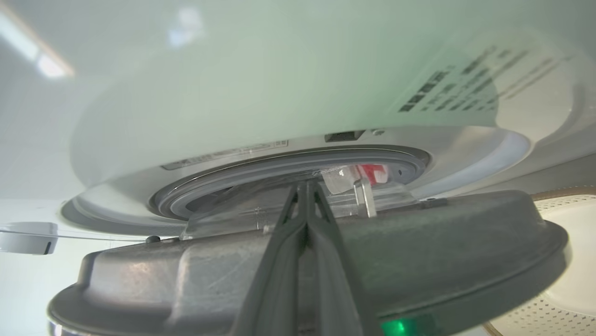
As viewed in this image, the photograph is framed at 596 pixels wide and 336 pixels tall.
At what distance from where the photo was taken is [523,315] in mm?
386

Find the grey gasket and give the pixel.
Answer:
[288,160]

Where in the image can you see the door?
[442, 243]
